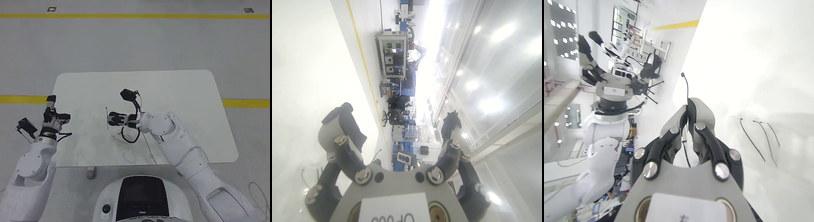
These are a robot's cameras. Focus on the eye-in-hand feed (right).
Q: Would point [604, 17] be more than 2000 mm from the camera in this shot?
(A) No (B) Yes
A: B
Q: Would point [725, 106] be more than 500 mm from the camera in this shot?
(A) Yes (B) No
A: B
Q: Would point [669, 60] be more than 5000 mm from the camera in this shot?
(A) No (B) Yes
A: A
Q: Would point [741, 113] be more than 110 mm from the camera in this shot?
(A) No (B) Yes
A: B
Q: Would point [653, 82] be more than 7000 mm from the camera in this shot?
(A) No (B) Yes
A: A
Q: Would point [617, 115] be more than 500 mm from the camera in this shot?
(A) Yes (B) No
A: B
